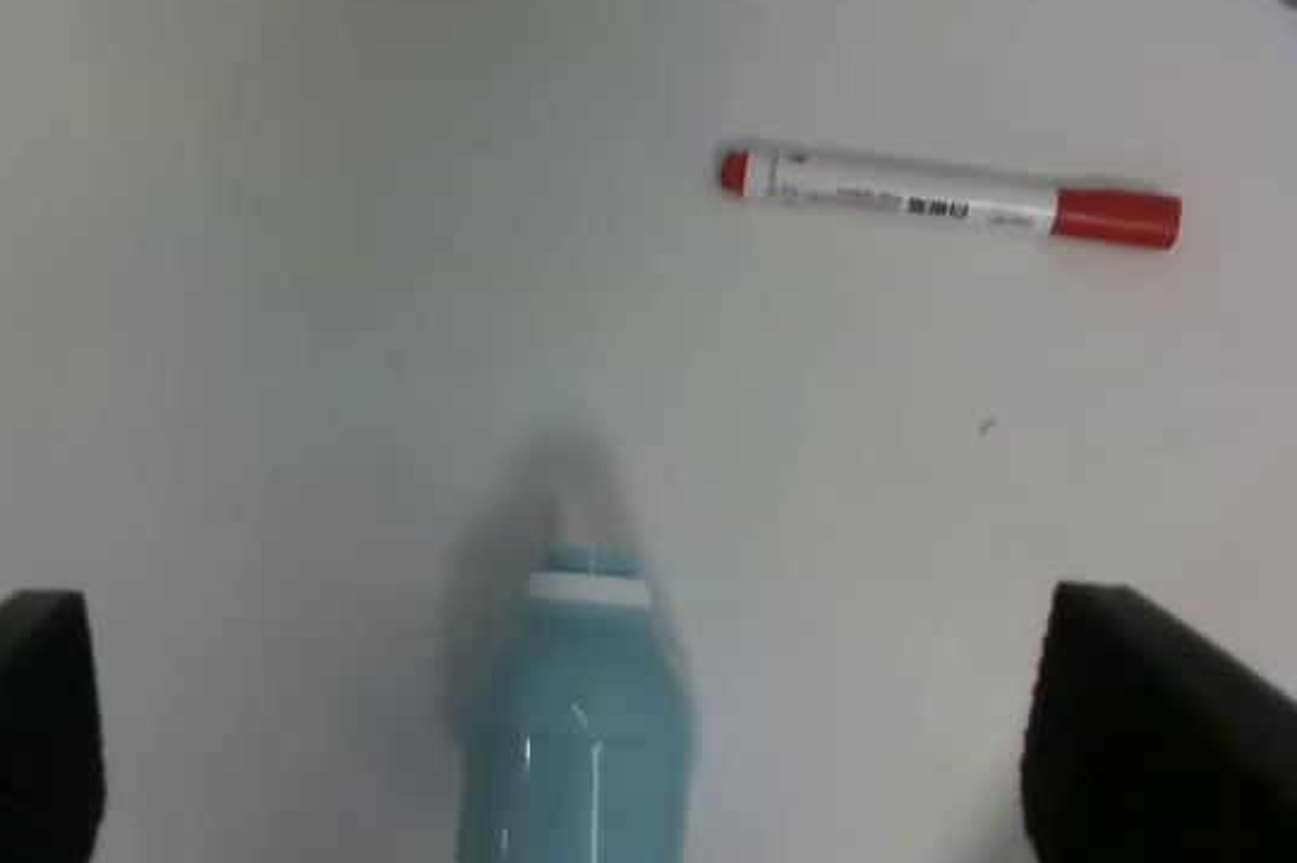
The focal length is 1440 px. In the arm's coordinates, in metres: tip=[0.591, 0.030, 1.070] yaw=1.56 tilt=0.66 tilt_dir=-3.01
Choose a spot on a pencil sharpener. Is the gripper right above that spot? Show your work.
Pencil sharpener: at (574, 758)
Going straight down, the gripper lands at: (661, 724)
Error right in the picture ≈ -0.022 m
Error up in the picture ≈ -0.008 m
Picture right, in the arm's axes = (cos(yaw), sin(yaw)) = (cos(1.56), sin(1.56)) = (0.011, 1.000)
Picture up, in the arm's axes = (-sin(yaw), cos(yaw)) = (-1.000, 0.011)
Move = error right × picture right + error up × picture up = -0.022 × (0.011, 1.000) + (-0.008) × (-1.000, 0.011) = (0.008, -0.022) m
Goal = tip + move = (0.591, 0.030) + (0.008, -0.022) = (0.599, 0.008) m
Distance to move = √(0.008² + (-0.022)²) = 0.023 m
Lined up (within 0.02 m)? 0.023 ≥ 0.02, so no
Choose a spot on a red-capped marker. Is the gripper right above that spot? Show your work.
Red-capped marker: at (952, 195)
Going straight down, the gripper lands at: (661, 724)
Error right in the picture ≈ 0.097 m
Error up in the picture ≈ 0.164 m
Picture right, in the arm's axes = (cos(yaw), sin(yaw)) = (cos(1.56), sin(1.56)) = (0.011, 1.000)
Picture up, in the arm's axes = (-sin(yaw), cos(yaw)) = (-1.000, 0.011)
Move = error right × picture right + error up × picture up = 0.097 × (0.011, 1.000) + 0.164 × (-1.000, 0.011) = (-0.163, 0.099) m
Goal = tip + move = (0.591, 0.030) + (-0.163, 0.099) = (0.428, 0.129) m
Distance to move = √((-0.163)² + 0.099²) = 0.191 m
Lined up (within 0.02 m)? 0.191 ≥ 0.02, so no
